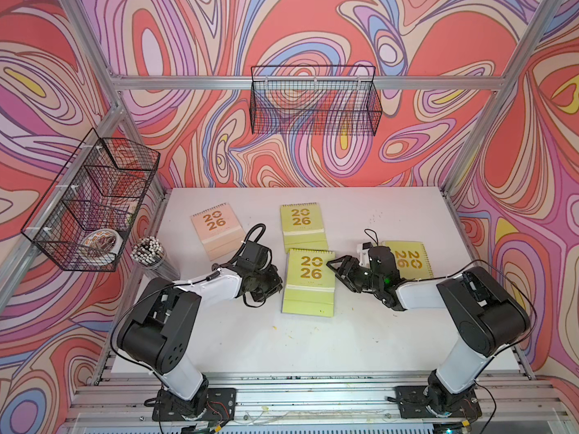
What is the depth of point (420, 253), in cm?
102.3
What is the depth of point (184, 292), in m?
0.506
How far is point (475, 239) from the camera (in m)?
1.086
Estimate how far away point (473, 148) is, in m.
1.088
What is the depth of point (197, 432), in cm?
72.5
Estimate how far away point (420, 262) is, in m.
0.998
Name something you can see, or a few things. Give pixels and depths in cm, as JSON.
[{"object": "aluminium front rail", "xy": [274, 412], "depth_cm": 74.2}]
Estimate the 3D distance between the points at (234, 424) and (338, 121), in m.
0.943
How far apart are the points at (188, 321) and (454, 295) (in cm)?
44.5
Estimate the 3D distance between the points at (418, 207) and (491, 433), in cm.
73.6
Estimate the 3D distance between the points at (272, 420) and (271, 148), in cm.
85.1
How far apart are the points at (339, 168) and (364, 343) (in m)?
0.655
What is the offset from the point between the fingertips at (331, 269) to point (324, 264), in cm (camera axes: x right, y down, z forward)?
-2.0, -1.5, 1.0
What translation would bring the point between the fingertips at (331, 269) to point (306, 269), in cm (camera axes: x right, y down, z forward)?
-7.6, 0.1, 0.5
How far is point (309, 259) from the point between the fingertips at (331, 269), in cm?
7.7
